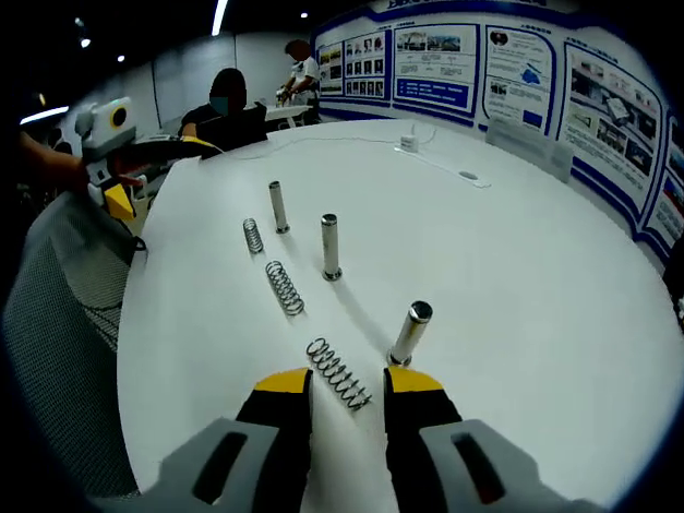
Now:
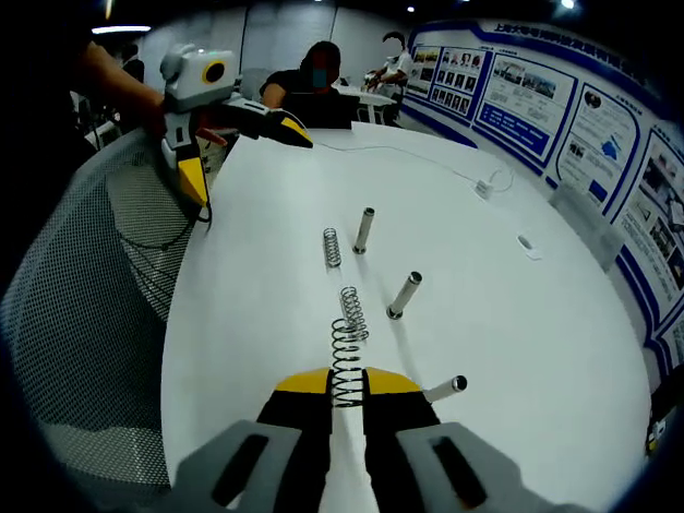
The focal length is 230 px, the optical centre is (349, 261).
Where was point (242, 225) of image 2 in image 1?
[172, 248]
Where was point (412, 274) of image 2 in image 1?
[325, 217]
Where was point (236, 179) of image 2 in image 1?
[164, 214]
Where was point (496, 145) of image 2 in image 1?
[421, 114]
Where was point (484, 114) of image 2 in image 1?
[400, 89]
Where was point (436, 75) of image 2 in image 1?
[345, 70]
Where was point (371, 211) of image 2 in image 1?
[276, 183]
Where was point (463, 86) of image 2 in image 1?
[372, 71]
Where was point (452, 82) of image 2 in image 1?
[361, 71]
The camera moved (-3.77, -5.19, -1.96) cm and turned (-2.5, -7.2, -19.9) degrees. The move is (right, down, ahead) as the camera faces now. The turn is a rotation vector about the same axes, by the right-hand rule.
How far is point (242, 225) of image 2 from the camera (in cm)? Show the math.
Match in image 1: (172, 248)
Lens distortion: too large to triangulate
Depth ~ 27.5 cm
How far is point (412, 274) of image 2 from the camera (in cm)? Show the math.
Match in image 1: (325, 217)
Lens distortion: small
Without the rotation = (325, 217) rotated by (2.5, 7.2, 19.9) degrees = (372, 206)
Disparity in y = 206 - 274 = -68 px
Pixels from centre = 206 - 261 = -55 px
Depth = (focal length * move down - pixels from centre * move ahead) / disparity = (230 * (-5.19) - (-55) * (-1.96)) / (-68) = (-1193.7 - 107.8) / (-68) = -1301.5 / (-68) = 19.1 cm
